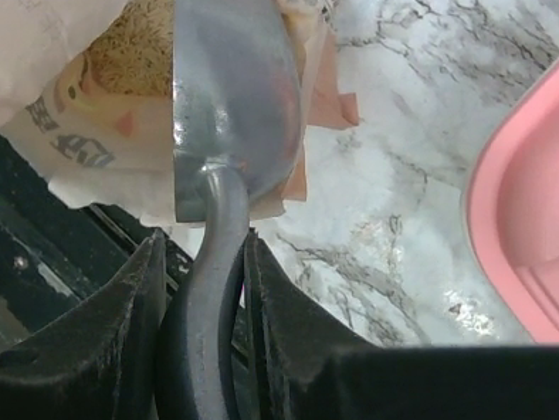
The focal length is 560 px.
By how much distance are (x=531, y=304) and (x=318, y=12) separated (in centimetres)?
17.8

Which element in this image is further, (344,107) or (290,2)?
(344,107)

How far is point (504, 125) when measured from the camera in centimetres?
25.9

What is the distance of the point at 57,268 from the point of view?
0.445 m

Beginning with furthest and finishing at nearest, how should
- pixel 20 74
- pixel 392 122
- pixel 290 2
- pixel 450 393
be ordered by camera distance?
pixel 392 122 > pixel 290 2 > pixel 20 74 > pixel 450 393

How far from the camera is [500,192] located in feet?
0.863

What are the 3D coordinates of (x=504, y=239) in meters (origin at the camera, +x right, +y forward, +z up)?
(0.103, 0.266, -0.013)

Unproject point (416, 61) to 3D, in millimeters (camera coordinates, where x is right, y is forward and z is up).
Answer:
(84, 345, 91)

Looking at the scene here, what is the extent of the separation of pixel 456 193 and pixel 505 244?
9.9cm

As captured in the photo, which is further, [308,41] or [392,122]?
[392,122]

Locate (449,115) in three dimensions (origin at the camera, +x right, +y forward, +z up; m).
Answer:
(0.104, 0.350, 0.059)

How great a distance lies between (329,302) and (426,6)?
20.6 centimetres

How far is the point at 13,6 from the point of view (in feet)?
0.466

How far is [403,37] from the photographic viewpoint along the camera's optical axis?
343 millimetres

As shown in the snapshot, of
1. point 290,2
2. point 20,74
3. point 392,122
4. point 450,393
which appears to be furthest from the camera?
point 392,122

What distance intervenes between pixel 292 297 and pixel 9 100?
93mm

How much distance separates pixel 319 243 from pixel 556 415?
0.357 metres

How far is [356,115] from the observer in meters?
0.361

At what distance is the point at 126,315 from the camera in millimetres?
91

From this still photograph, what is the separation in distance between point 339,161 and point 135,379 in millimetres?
292

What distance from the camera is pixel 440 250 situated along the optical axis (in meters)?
0.373

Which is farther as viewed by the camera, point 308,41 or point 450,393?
point 308,41

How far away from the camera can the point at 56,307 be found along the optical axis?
0.452 meters
